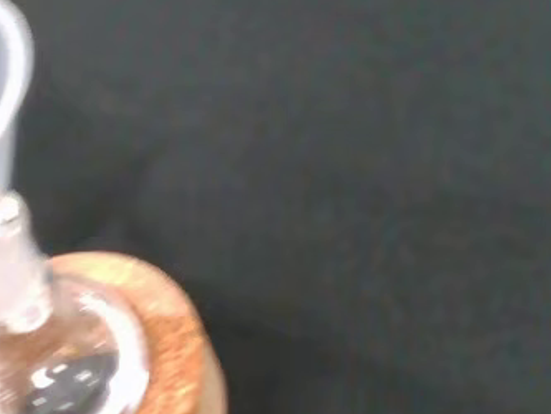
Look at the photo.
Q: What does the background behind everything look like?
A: It is a plain, dark grey or black surface.
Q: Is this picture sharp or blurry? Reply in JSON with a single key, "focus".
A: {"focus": "blurry"}
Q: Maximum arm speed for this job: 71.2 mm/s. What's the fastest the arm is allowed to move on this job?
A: 71.2 mm/s
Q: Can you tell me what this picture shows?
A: A piece of clear glassware with a narrow neck sits on a round, brown, cork-like ring at the lower left, with a pale tube-like loop above it and a plain dark background.
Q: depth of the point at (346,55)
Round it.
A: 0.37 m
